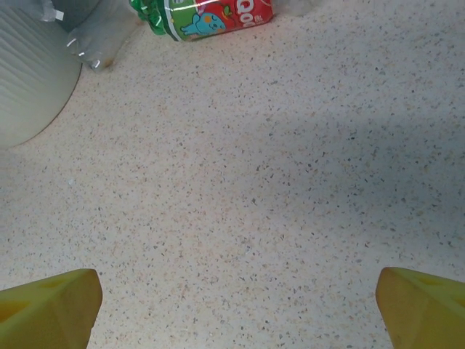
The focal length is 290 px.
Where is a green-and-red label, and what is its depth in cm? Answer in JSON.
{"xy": [191, 19], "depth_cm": 31.3}
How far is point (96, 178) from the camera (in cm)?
34.9
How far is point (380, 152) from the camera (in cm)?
23.3
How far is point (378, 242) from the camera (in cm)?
21.1
